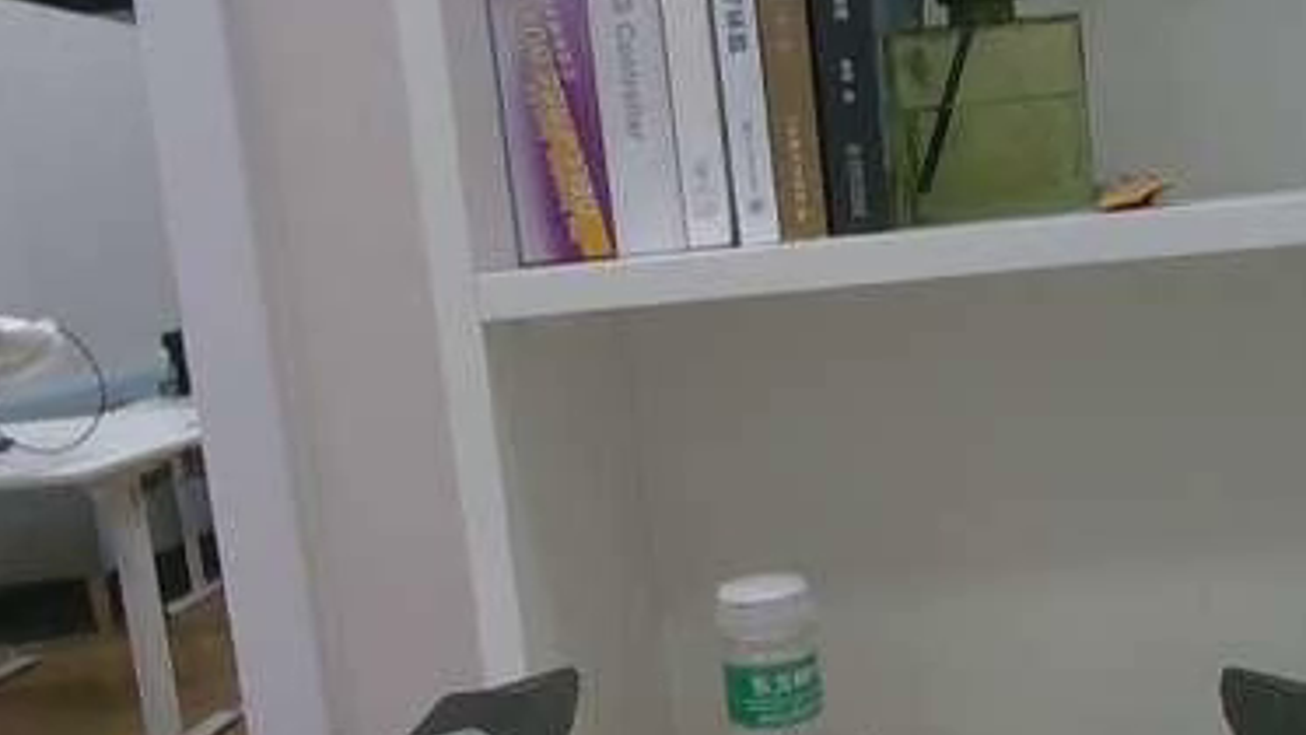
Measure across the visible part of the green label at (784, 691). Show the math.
Real size ≈ 4.0 cm
Edges: (725, 697), (819, 689)
Size in pixels = √((819 - 725)² + (697 - 689)²) = 94 px
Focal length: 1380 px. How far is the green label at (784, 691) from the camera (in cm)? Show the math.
Depth = focal length × real size / size in pixels = 1380 × 4.0 / 94 = 58.7 cm
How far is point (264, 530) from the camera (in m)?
0.818
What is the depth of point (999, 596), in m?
0.788
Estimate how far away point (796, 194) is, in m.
0.578
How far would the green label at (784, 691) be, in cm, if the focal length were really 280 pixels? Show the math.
Depth = focal length × real size / size in pixels = 280 × 4.0 / 94 = 11.9 cm
